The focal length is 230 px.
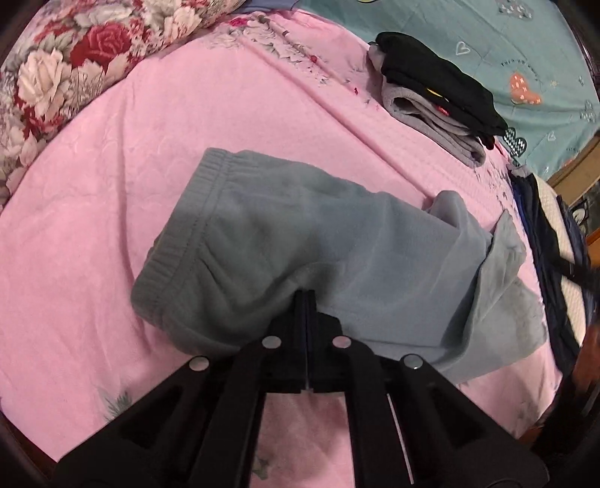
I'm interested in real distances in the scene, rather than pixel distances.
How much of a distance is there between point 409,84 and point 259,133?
232 millimetres

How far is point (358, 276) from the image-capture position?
123 millimetres

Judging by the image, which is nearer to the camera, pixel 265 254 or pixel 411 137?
pixel 265 254

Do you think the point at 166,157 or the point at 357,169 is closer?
the point at 166,157

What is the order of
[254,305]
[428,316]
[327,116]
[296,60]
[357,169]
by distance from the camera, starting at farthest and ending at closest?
[296,60]
[327,116]
[357,169]
[428,316]
[254,305]

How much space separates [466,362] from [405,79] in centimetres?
34.2

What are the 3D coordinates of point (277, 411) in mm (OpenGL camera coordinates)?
(-11, -84, -89)

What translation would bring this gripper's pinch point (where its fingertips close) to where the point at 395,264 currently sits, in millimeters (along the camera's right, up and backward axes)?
(58, 20, -1)

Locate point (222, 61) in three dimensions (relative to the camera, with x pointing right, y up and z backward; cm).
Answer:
(-10.2, 23.6, -22.7)

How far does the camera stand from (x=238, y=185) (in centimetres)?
11.3

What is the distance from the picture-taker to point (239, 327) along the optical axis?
0.095 m

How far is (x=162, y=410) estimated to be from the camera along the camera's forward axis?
45 millimetres

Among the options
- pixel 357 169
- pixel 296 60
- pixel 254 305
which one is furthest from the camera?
pixel 296 60

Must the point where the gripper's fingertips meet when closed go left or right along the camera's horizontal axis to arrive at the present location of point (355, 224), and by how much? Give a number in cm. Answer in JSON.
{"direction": "right", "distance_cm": 3.2}

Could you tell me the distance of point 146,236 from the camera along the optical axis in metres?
0.117

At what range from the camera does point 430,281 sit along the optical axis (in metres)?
0.136

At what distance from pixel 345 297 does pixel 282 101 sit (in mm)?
213

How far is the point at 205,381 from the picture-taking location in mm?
57

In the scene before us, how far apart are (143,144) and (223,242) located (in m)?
0.132

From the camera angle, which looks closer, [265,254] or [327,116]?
[265,254]

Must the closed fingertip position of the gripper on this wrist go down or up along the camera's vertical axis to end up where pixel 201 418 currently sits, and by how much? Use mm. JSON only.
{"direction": "down", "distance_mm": 18}

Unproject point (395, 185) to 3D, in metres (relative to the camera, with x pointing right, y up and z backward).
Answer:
(0.100, 0.056, -0.224)

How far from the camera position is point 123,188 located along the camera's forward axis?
123 millimetres

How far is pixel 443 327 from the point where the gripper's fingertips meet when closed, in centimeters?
10.8

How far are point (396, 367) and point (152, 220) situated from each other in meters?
0.150

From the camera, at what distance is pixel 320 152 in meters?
0.205

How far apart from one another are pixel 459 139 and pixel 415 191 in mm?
225
